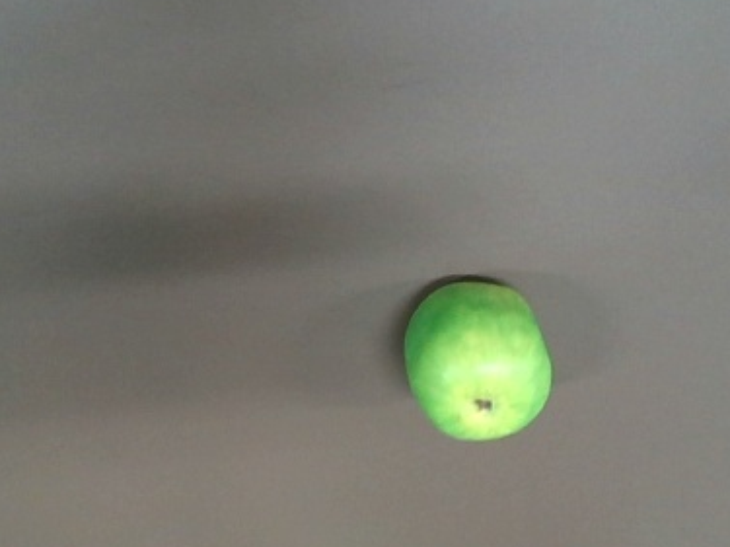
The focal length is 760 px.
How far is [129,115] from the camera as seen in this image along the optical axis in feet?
1.233

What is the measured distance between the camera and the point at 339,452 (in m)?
0.480

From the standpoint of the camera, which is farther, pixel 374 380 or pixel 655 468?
pixel 655 468

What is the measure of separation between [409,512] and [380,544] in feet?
0.116

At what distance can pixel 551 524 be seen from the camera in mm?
517

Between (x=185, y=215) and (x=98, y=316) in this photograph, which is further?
(x=98, y=316)

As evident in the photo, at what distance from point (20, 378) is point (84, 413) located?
0.143ft

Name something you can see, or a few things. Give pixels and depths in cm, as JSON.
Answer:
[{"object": "apple", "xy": [477, 359], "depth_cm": 37.7}]

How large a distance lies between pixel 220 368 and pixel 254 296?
0.178 feet

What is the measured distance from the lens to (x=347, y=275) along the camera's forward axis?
422mm

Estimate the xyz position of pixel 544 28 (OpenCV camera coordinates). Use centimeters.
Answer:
(8.5, -11.7, 36.4)

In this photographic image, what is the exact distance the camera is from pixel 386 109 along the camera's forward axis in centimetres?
38.0

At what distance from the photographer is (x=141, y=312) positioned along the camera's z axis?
42.8cm

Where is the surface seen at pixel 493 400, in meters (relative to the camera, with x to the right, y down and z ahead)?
(0.065, 0.064, 0.383)

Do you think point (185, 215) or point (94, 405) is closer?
point (185, 215)

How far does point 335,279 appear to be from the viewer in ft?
1.388

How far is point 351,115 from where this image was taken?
0.380 meters

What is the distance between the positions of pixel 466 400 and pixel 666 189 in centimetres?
15.5
